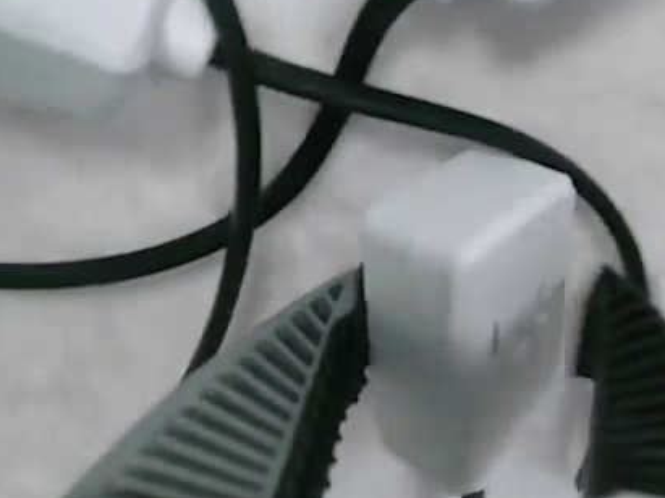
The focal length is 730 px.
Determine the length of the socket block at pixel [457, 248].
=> Maybe 5.5 cm.
